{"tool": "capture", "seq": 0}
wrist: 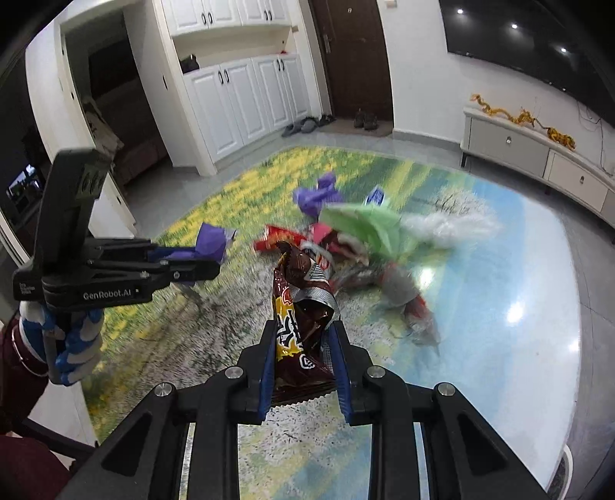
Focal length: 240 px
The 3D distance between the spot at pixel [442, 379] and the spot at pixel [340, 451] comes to 86 mm.
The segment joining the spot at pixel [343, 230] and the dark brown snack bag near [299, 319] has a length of 113 mm.
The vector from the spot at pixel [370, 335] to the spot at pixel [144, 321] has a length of 241 mm.
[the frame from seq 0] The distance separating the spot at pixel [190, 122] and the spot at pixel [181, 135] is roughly 271 mm.
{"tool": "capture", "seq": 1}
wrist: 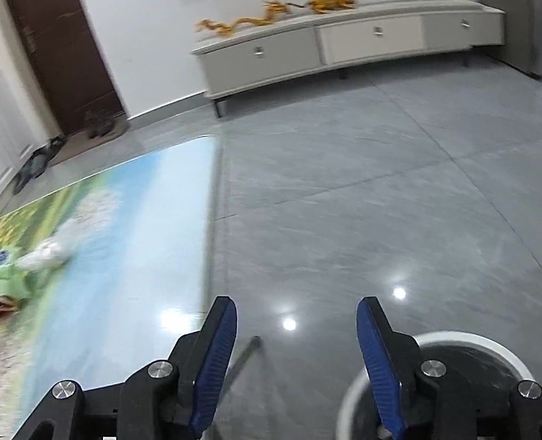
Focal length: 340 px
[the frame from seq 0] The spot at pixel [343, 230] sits 205 mm from the camera.
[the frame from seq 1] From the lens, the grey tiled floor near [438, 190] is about 942 mm away.
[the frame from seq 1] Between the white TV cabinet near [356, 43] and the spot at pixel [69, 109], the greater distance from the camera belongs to the spot at pixel [69, 109].
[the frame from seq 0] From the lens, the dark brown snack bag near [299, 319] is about 116 mm away.
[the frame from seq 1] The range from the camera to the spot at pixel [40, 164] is 2158 mm.
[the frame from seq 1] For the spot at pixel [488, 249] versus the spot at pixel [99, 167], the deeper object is the spot at pixel [99, 167].
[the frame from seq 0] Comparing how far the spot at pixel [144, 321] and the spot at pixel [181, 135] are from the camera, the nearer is the spot at pixel [144, 321].
